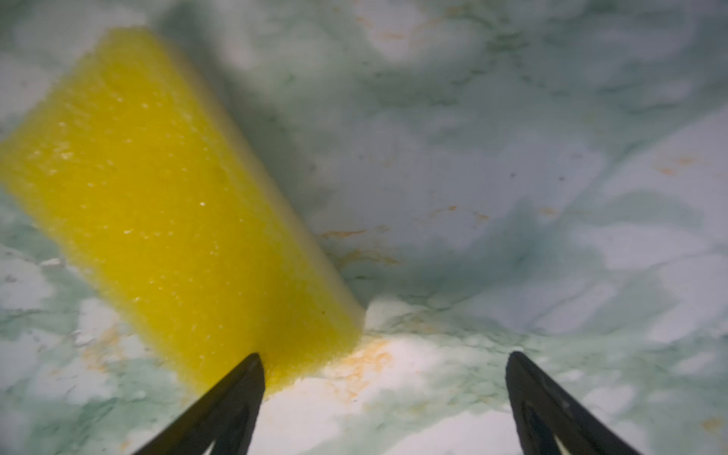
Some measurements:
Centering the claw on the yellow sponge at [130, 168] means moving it 8.2 centimetres left and 6.4 centimetres up.
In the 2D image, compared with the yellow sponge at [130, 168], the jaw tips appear lower.
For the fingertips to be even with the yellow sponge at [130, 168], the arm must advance 2.1 centimetres.
